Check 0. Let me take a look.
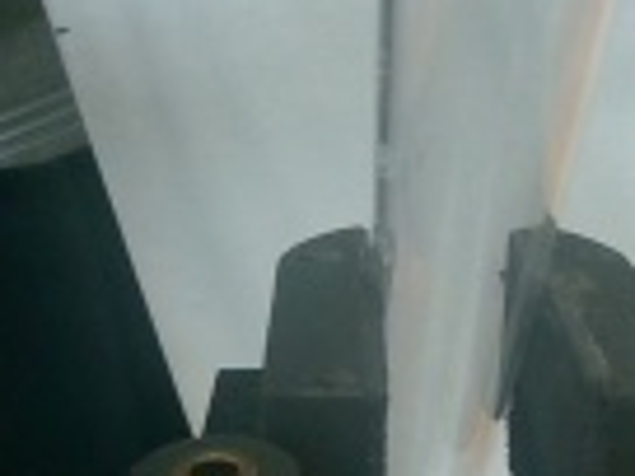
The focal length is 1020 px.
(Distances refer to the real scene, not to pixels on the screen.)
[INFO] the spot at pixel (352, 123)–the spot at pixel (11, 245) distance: 14 centimetres.
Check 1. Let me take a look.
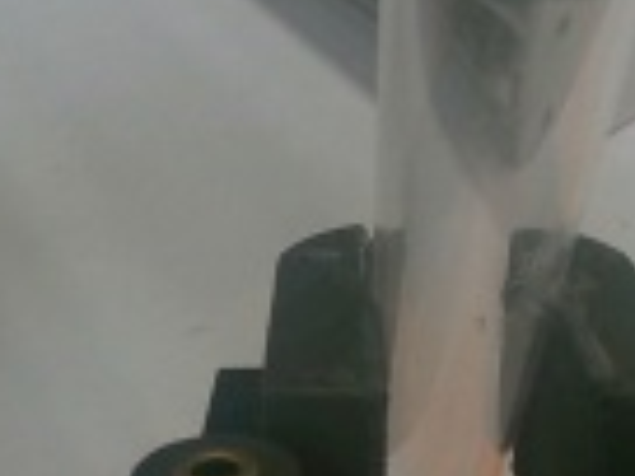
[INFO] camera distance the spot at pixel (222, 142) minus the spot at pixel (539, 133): 23 centimetres.
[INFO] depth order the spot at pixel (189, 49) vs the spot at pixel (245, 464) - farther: The spot at pixel (189, 49).
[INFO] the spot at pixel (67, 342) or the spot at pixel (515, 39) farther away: The spot at pixel (67, 342).
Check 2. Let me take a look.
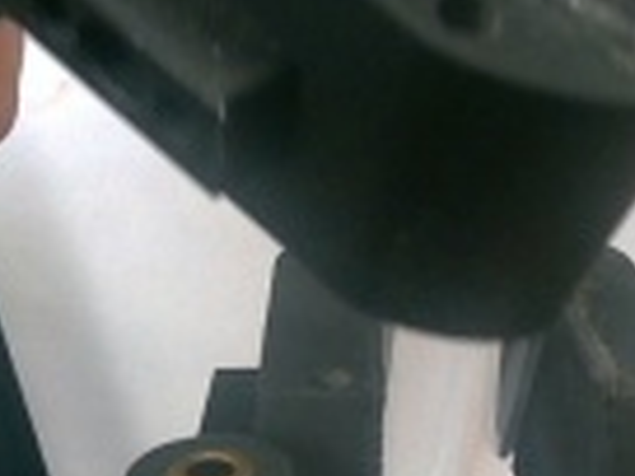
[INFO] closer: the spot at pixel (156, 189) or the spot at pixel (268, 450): The spot at pixel (268, 450).
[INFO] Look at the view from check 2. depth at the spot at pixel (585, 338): 8 centimetres.
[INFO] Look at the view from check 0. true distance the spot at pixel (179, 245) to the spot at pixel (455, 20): 20 centimetres.
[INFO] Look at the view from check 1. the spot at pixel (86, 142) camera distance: 31 centimetres.
